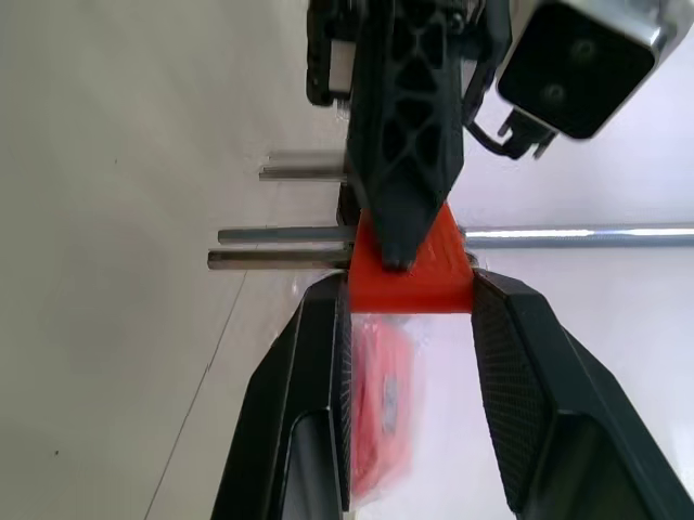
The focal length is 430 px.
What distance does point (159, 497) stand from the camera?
9.98 inches

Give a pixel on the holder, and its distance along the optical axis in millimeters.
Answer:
[409,276], 96 millimeters

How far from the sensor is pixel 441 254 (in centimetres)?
9.9

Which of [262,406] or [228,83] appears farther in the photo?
[228,83]

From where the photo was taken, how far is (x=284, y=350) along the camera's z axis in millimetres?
70

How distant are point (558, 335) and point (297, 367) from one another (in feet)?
0.137

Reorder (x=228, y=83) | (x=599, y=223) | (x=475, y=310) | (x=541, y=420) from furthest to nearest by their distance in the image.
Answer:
(x=599, y=223) > (x=228, y=83) > (x=475, y=310) > (x=541, y=420)

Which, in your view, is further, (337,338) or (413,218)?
(413,218)

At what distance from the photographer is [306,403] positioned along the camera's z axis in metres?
0.061

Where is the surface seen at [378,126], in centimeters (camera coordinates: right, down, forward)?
(0.8, -2.9, 9.5)

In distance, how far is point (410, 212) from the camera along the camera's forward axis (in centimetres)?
9.4

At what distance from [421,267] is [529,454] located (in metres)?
0.045

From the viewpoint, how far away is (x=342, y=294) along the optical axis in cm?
8.5

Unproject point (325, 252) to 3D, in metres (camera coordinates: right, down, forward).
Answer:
(-0.004, -0.002, 0.108)

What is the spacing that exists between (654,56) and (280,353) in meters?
0.141

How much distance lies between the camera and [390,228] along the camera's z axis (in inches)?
3.70

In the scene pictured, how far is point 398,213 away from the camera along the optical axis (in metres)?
0.094
